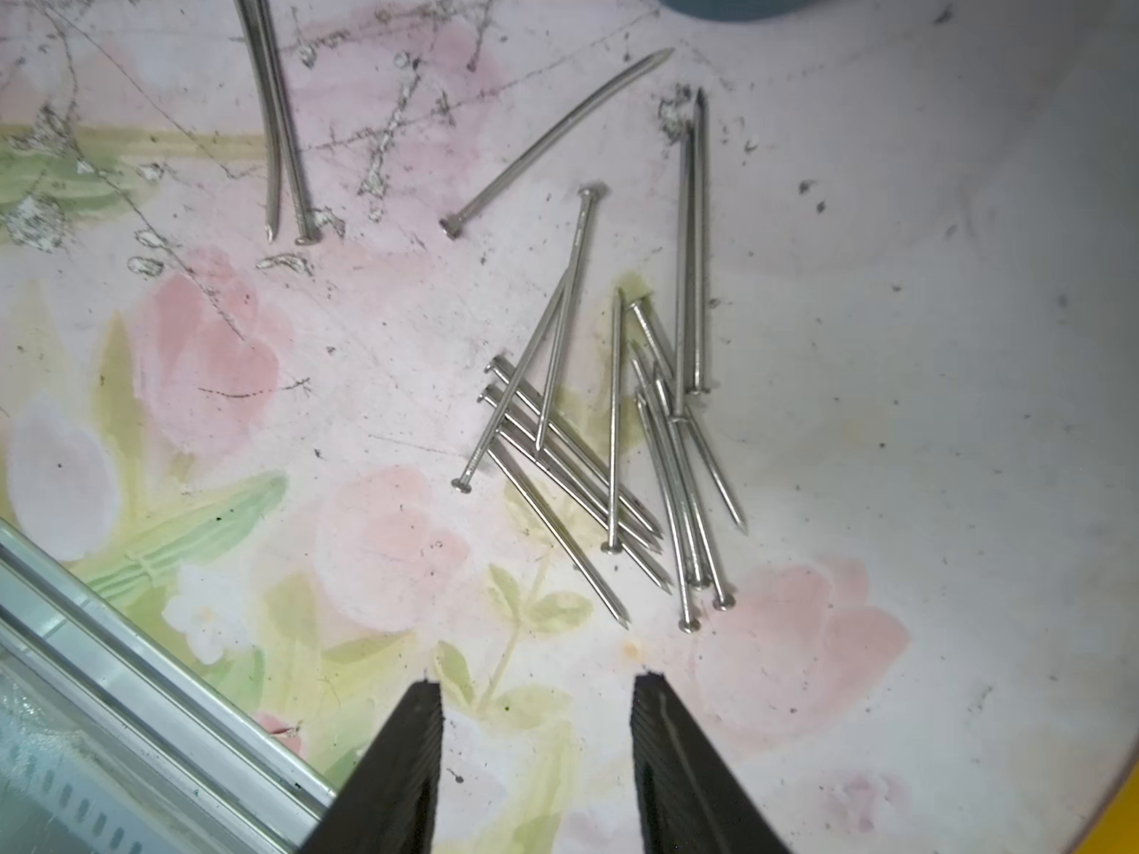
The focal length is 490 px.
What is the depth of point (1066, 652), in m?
0.139
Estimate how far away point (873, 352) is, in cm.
13.4
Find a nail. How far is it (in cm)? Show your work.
Location: (521, 483)
Opposite edges: (492, 445), (629, 624)
Span in pixels = √((629 - 492)² + (624 - 445)²) = 225 px
Actual span ≈ 7.3 cm
Depth = focal length · actual span / span in pixels = 490 · 7.3 / 225 = 15.9 cm
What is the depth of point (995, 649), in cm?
14.3
